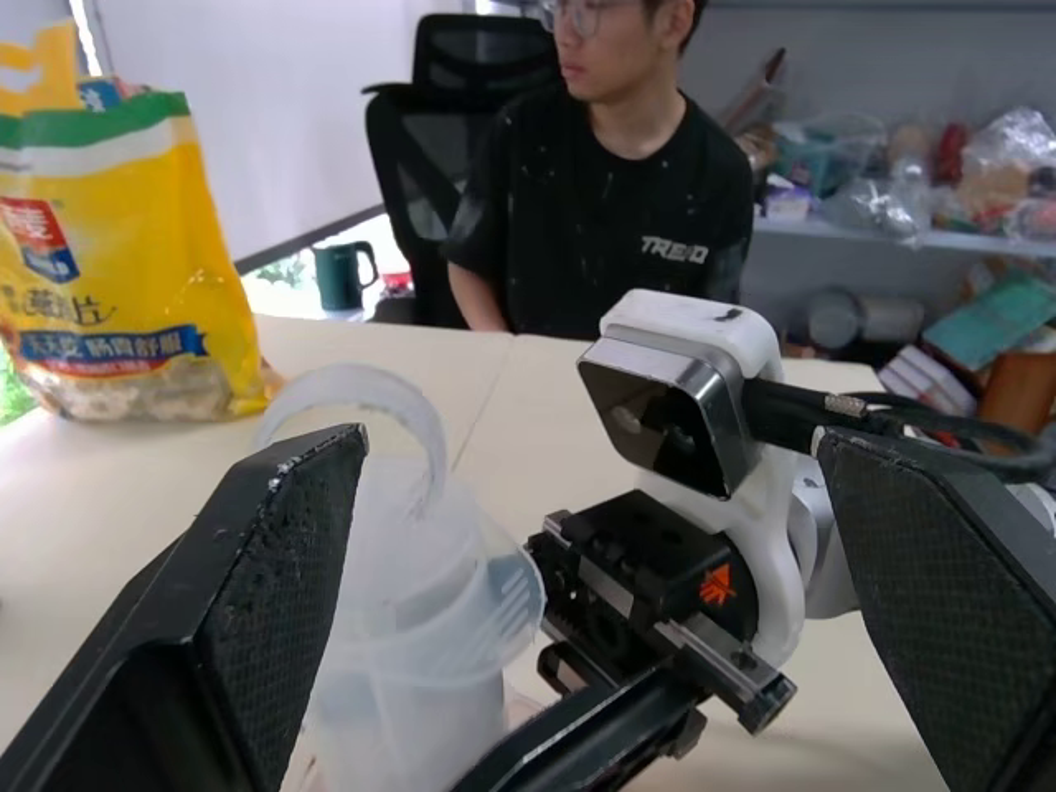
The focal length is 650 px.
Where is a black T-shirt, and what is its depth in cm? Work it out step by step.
Location: (566, 223)
Endpoints: (462, 200), (750, 233)
Apparent size = sqrt((750 - 462)^2 + (233 - 200)^2) = 290 px
Actual size ≈ 40.9 cm
Depth = focal length * actual size / apparent size = 650 * 40.9 / 290 = 91.7 cm
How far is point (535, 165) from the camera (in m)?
0.893
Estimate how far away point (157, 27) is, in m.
0.860
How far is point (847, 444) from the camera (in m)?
0.094
